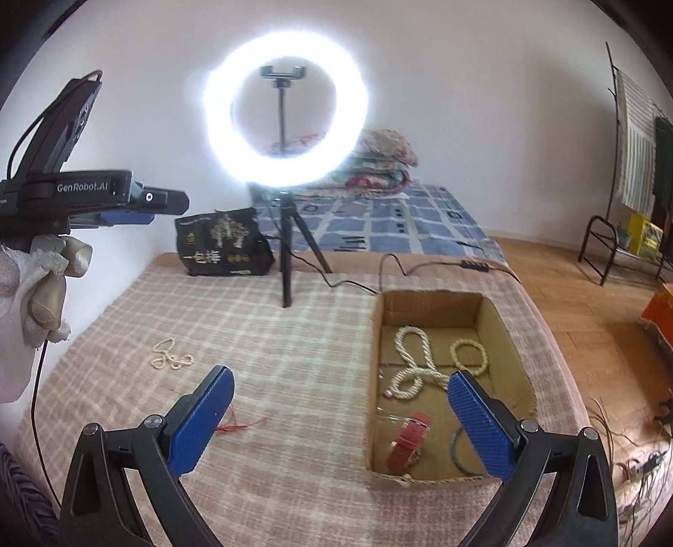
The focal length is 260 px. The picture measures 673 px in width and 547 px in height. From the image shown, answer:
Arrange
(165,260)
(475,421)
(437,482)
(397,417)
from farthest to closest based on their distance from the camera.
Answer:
(165,260) > (397,417) > (437,482) > (475,421)

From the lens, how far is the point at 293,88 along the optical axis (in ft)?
4.020

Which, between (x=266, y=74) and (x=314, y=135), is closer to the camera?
(x=266, y=74)

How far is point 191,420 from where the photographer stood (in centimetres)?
6.8

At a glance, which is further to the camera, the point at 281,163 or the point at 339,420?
the point at 281,163

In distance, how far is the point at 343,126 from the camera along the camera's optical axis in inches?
12.41

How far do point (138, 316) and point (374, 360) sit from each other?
0.497 m

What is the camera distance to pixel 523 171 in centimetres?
122.5

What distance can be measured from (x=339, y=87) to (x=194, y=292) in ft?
1.580

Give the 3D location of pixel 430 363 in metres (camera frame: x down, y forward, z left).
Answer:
(0.091, 0.309, -0.119)

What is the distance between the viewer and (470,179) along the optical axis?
4.486 ft

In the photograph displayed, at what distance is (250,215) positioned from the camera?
49.3 centimetres

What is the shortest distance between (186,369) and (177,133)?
0.764 m

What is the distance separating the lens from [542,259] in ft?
4.093

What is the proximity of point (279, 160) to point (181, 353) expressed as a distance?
350 millimetres

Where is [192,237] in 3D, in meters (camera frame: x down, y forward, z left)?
(-0.128, 0.529, 0.339)

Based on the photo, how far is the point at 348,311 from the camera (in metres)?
0.432
